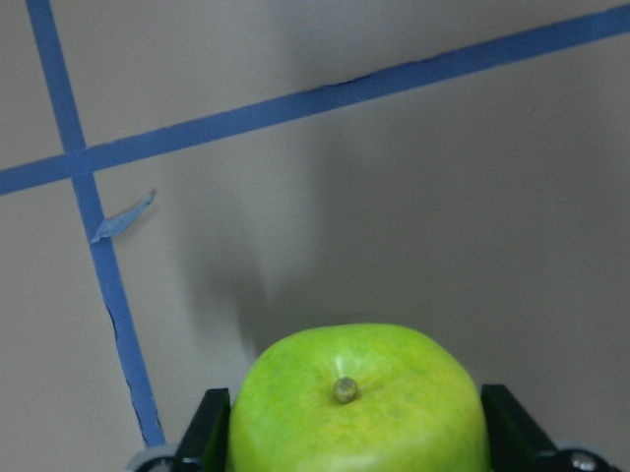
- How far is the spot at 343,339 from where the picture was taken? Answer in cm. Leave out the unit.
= 14.5
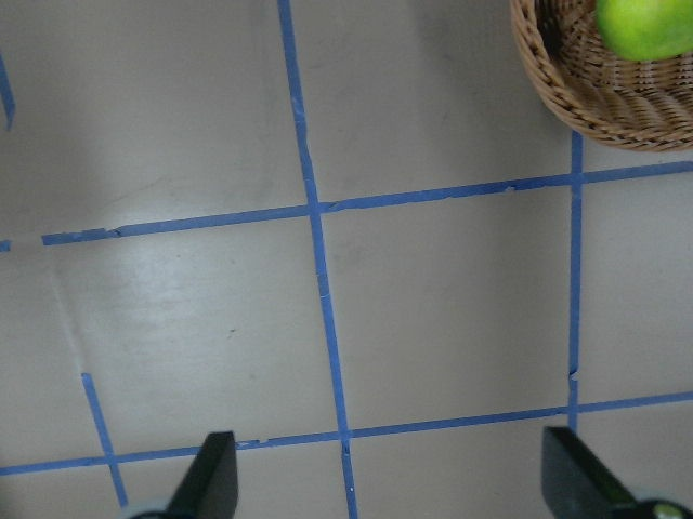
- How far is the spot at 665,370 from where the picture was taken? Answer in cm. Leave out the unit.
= 50.6
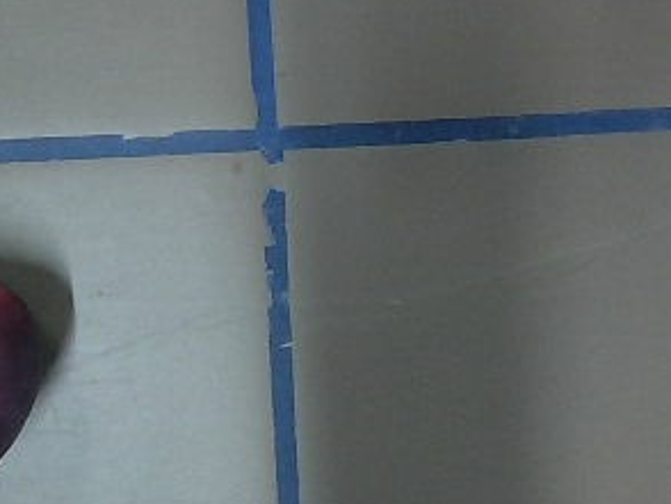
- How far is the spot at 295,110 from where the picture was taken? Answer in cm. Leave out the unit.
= 43.6
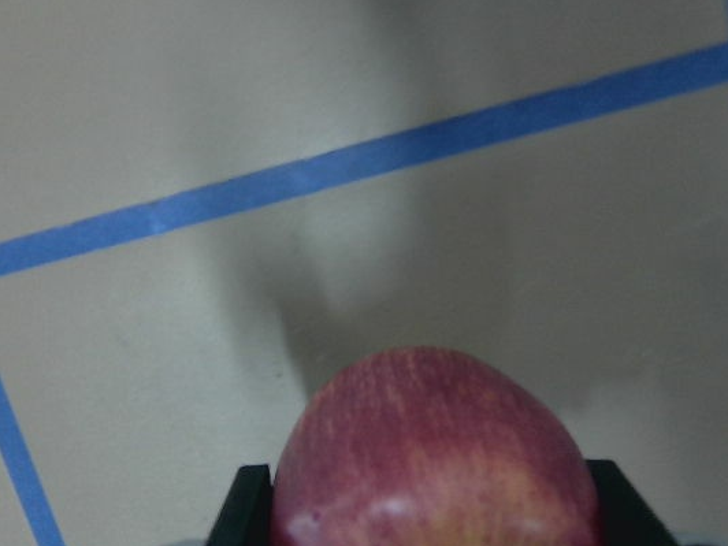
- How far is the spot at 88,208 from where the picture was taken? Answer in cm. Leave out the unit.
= 19.2
